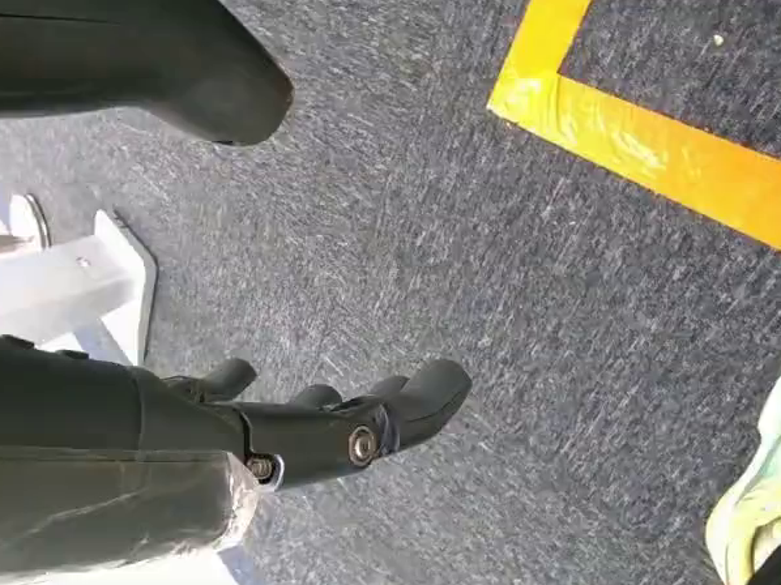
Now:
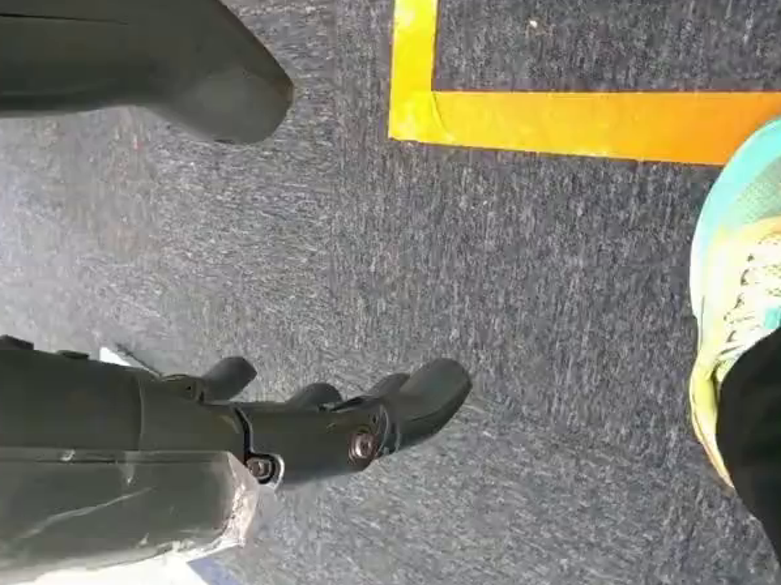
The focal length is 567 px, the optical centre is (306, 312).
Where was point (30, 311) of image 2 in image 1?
[27, 139]
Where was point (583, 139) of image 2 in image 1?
[716, 198]
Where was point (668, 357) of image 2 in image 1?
[706, 452]
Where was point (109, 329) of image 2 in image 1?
[110, 192]
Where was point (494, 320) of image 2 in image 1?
[533, 345]
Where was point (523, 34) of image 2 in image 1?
[698, 48]
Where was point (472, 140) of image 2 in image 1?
[584, 149]
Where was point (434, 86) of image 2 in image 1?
[563, 69]
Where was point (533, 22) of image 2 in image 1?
[718, 37]
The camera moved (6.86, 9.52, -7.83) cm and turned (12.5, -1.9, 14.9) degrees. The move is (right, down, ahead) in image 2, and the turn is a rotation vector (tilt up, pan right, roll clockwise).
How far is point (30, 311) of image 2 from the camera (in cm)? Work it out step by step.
Match in image 1: (27, 139)
Lens distortion: small
Without the rotation = (27, 139) rotated by (-12.5, 1.9, -14.9) degrees = (39, 339)
Parallax in y = 339 − 311 = 28 px
Pixels from centre = 339 − 312 = 27 px
Depth = (focal length × move down − pixels from centre × move ahead) / parallax = (567 × 9.52 − 27 × (-7.83)) / 28 = (5397.84 − (-211.41)) / 28 = 5609.25 / 28 = 200.3 cm
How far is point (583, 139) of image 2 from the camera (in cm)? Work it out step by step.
Match in image 1: (716, 198)
Lens distortion: small
Without the rotation = (716, 198) rotated by (-12.5, 1.9, -14.9) degrees = (701, 219)
Parallax in x = 701 − 583 = 118 px
Pixels from centre = 701 − 306 = 395 px
Depth = (focal length × move right − pixels from centre × move ahead) / parallax = (567 × 6.86 − 395 × (-7.83)) / 118 = (3889.62 − (-3092.85)) / 118 = 6982.47 / 118 = 59.2 cm
